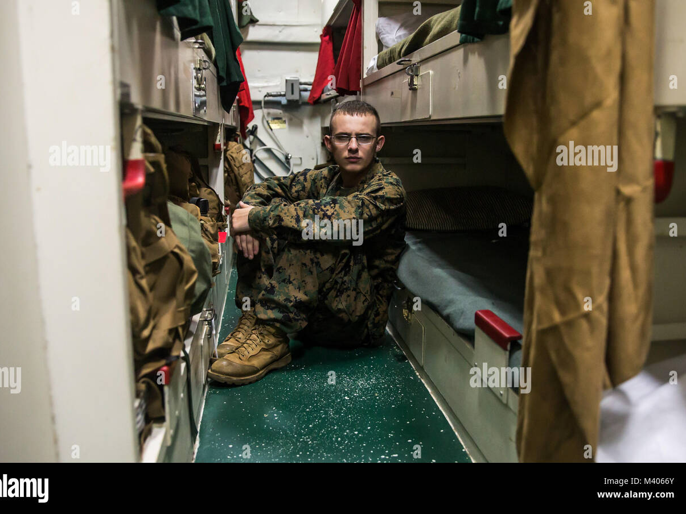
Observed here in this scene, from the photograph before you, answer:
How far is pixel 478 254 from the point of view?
6.36 ft

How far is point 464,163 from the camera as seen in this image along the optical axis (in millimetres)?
2637

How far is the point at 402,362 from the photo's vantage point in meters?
1.89

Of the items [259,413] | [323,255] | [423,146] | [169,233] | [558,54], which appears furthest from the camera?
[423,146]

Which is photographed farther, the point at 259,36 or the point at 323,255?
the point at 259,36

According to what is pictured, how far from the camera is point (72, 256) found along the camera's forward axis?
0.74 metres

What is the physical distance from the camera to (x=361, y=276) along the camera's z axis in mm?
1900

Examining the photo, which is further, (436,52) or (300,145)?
(300,145)

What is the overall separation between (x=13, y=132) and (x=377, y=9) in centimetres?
234

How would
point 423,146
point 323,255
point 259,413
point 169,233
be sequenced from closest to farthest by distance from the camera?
point 169,233 < point 259,413 < point 323,255 < point 423,146

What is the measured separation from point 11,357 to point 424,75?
4.70ft

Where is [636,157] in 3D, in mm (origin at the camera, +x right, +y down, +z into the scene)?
(420, -143, 731)

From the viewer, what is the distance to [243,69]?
12.0ft

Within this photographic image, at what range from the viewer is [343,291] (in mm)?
1855

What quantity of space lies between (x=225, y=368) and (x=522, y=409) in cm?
106

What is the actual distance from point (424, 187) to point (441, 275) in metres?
1.08

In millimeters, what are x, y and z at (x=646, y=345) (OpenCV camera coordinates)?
(466, 136, 783)

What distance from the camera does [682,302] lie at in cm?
105

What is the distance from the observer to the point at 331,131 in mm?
1965

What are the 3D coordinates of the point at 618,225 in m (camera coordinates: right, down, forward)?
(0.41, -0.05, 0.75)

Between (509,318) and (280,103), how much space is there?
3016 mm

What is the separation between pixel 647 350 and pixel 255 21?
12.0 ft
